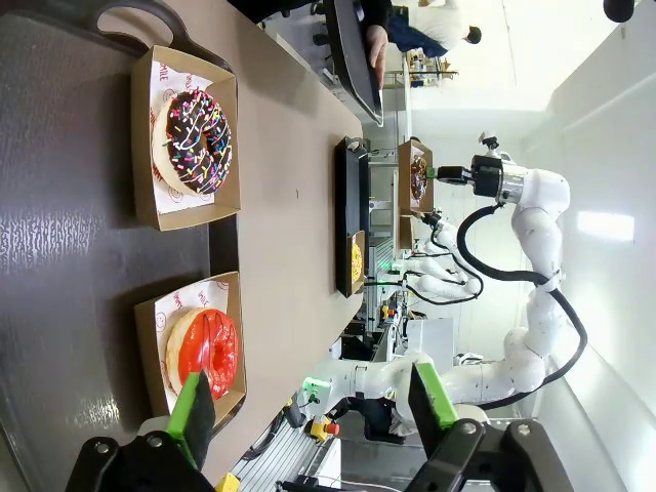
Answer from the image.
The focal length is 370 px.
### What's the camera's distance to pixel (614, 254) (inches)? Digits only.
81.2

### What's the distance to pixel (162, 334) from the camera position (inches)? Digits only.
11.9

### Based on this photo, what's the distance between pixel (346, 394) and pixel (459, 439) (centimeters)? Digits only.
104.8

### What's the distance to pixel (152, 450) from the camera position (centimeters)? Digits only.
8.3

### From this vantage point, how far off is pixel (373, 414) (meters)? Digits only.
3.250

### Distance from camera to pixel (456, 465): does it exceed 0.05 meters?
Yes.

